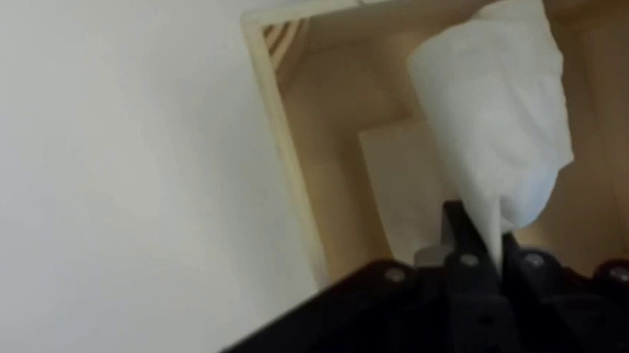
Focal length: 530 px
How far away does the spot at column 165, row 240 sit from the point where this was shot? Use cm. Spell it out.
Twenty centimetres
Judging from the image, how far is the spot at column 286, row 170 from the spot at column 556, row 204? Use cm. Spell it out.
Twelve centimetres
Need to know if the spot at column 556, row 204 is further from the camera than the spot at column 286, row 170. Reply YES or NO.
YES
